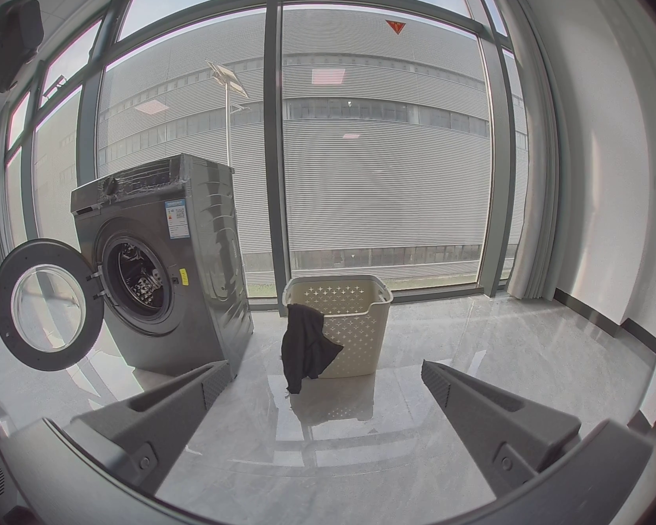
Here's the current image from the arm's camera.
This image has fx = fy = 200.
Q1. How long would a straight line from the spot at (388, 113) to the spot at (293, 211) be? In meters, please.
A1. 0.807 metres

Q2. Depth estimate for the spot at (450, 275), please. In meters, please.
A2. 1.371 metres

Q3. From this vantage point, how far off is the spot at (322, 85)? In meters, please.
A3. 0.918 metres

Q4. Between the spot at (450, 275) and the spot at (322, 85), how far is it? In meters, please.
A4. 1.492 metres

